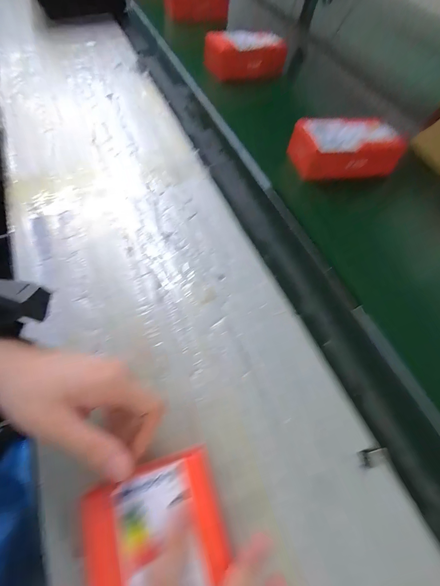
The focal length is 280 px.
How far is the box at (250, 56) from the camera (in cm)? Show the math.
Edge pixels: (203, 55), (287, 52)
Real span ≈ 20.7 cm
Span in pixels = √((287 − 203)² + (55 − 52)²) = 84 px
Distance = focal length × real span ÷ span in pixels = 280 × 20.7 ÷ 84 = 69.0 cm
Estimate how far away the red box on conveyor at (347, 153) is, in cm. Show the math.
Edge pixels: (286, 149), (406, 149)
Real span ≈ 21.8 cm
Span in pixels = 406 − 286 = 120 px
Distance = focal length × real span ÷ span in pixels = 280 × 21.8 ÷ 120 = 50.9 cm
